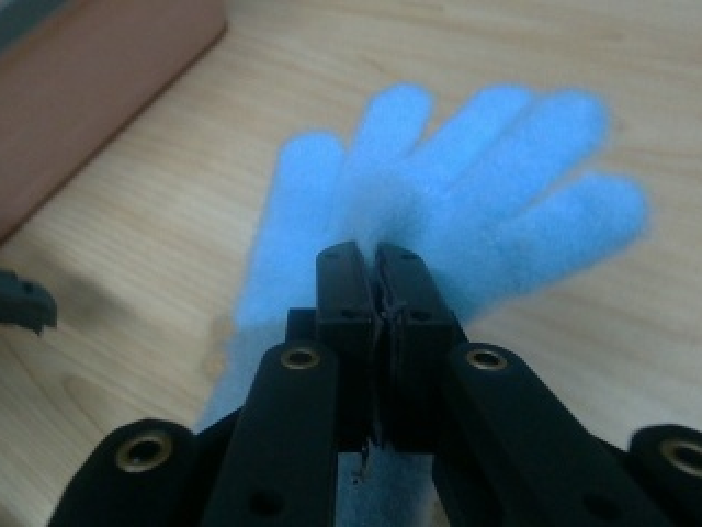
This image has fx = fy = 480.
the spot at pixel (154,124) distance from lens: 268 mm
the spot at pixel (343,321) depth: 71 mm
viewer distance to the spot at pixel (172,497): 48 mm
camera-nearest of the spot at pixel (323,128) and the spot at pixel (211,385): The spot at pixel (211,385)
dist the spot at pixel (211,385) to the spot at pixel (154,124): 165 mm
shallower of the spot at pixel (270,178) and the spot at pixel (398,387): The spot at pixel (398,387)
